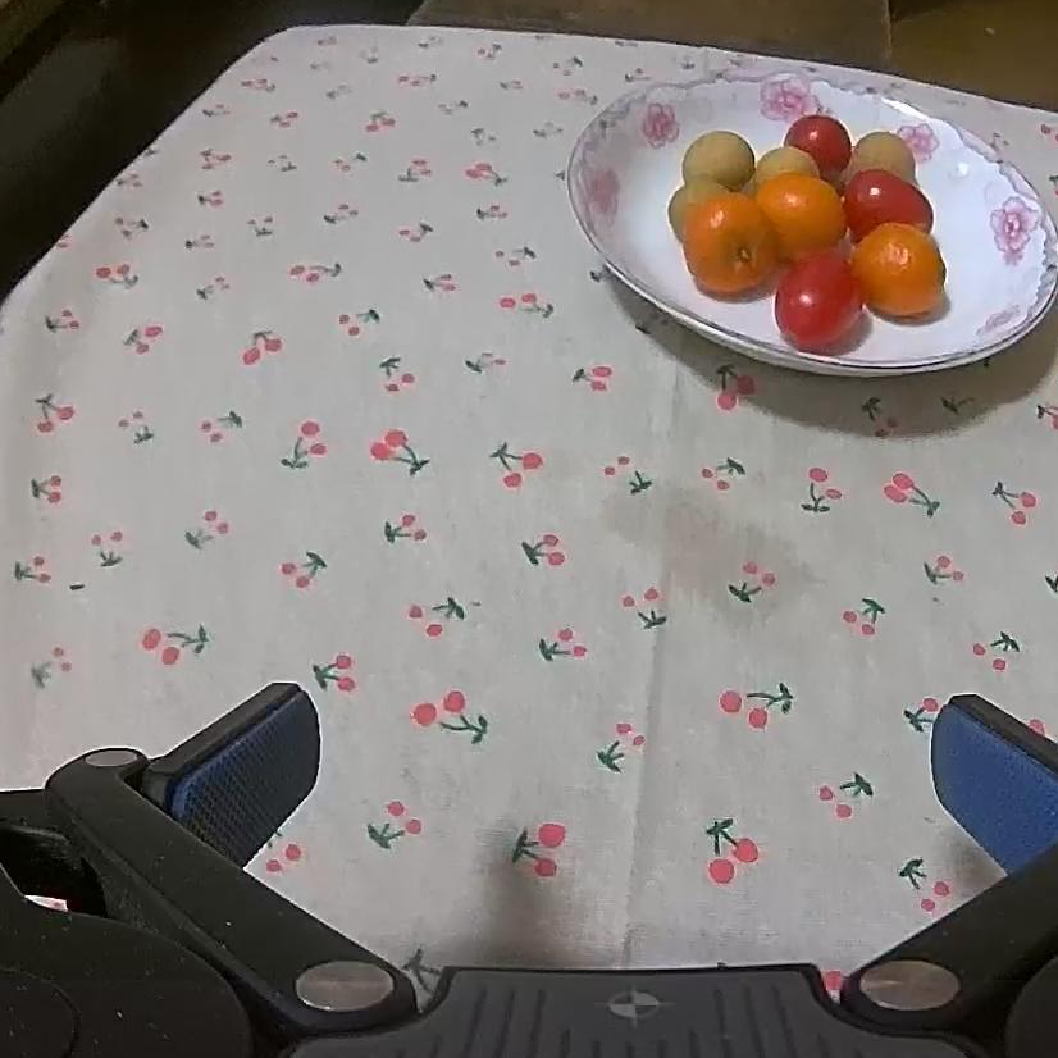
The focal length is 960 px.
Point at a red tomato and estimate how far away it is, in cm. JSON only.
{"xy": [816, 290], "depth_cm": 30.9}
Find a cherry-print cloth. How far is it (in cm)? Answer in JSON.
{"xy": [632, 614], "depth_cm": 26.4}
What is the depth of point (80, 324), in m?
0.31
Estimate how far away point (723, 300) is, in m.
0.33
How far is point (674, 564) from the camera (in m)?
0.28
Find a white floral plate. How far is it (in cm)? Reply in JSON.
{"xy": [994, 232], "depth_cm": 35.5}
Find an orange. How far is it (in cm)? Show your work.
Pixel: (902, 273)
Edges: (881, 226), (919, 316)
Apparent size = sqrt((919 - 881)^2 + (316 - 226)^2) = 98 px
Physical size: about 3.4 cm
Distance from the camera = focal length * physical size / apparent size = 960 * 3.4 / 98 = 33.3 cm
